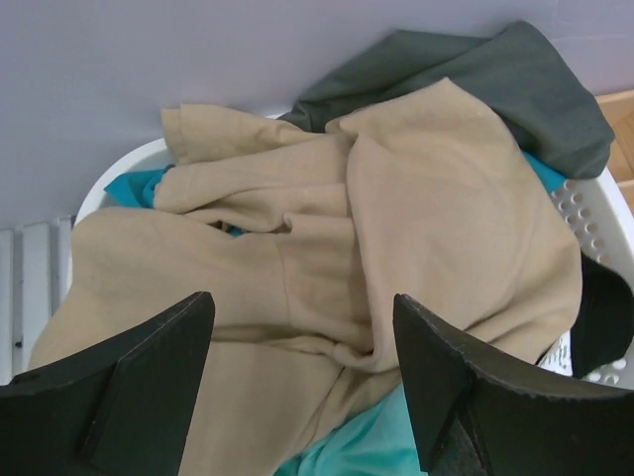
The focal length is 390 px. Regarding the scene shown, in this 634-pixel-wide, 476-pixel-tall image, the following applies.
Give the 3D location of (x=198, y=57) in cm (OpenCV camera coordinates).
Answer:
(-6.8, -10.1, 21.0)

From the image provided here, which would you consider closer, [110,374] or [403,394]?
[110,374]

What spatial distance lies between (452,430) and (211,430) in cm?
14.0

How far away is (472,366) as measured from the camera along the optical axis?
82 millimetres

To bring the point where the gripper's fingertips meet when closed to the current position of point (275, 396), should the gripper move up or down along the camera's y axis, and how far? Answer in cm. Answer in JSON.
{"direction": "down", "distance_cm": 5.3}

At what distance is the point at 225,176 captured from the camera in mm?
220

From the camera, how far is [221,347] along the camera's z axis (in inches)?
7.79

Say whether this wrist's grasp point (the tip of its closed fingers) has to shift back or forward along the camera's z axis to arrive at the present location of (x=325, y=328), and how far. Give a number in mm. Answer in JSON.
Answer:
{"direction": "forward", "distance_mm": 45}

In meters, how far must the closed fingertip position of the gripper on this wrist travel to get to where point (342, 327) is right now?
0.05

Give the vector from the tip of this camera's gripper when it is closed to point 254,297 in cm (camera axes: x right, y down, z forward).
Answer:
(-2.7, 0.4, 4.6)

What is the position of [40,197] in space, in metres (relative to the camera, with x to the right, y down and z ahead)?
(-0.224, -0.034, 0.301)

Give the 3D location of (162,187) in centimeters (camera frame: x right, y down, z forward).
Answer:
(-9.3, -3.1, 22.3)

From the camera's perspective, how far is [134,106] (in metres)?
0.23

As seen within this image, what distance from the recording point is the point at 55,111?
22.4 cm

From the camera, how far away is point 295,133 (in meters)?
0.25

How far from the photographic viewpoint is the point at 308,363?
0.20 meters

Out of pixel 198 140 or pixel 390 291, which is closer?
pixel 390 291

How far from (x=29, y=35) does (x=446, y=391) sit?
229 mm

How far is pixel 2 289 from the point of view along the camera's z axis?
313mm

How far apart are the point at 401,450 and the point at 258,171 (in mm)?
165

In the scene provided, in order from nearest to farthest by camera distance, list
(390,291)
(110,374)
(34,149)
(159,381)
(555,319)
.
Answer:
(110,374)
(159,381)
(390,291)
(555,319)
(34,149)

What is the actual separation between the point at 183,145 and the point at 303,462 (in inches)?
7.81

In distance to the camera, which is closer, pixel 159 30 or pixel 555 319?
pixel 159 30

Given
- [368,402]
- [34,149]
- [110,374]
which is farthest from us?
[34,149]

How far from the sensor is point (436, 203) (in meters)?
0.21

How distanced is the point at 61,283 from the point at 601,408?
0.37 m

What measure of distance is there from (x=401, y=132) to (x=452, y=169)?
0.04m
